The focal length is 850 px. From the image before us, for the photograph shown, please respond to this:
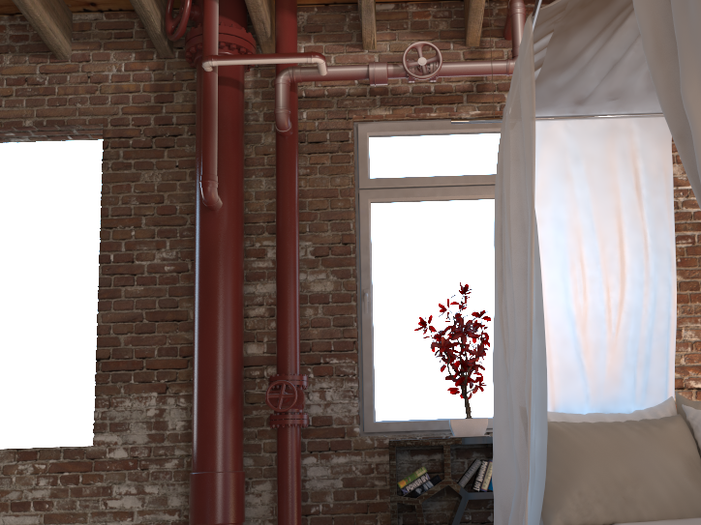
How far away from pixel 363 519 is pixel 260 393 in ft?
2.85

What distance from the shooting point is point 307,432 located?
14.8ft

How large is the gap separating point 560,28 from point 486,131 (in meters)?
1.97

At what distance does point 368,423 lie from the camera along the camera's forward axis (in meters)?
4.58

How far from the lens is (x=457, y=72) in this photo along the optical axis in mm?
4543

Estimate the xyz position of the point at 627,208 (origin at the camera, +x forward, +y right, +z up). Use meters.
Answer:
(3.37, 1.11, 0.22)

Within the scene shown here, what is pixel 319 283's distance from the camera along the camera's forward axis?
4.71m

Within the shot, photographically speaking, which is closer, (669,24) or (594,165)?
(669,24)

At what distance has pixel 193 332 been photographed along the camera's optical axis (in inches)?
185

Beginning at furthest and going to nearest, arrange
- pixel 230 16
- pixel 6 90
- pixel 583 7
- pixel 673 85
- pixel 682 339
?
pixel 6 90, pixel 230 16, pixel 682 339, pixel 583 7, pixel 673 85

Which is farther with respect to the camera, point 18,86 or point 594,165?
point 18,86

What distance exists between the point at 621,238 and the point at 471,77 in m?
1.91

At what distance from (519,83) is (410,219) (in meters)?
2.01

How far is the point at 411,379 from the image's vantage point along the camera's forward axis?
4.63 m

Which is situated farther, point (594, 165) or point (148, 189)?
point (148, 189)

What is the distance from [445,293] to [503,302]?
1.63m

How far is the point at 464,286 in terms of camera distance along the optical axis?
4485mm

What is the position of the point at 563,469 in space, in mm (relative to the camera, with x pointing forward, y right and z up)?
(2855, 737, -712)

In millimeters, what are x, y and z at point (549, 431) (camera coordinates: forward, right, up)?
(2995, 717, -608)

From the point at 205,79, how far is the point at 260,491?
7.08ft

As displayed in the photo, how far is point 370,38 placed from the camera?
16.1 feet

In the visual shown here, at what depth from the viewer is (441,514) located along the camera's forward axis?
4361 mm

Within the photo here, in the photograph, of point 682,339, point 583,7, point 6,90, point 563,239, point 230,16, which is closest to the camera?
point 583,7
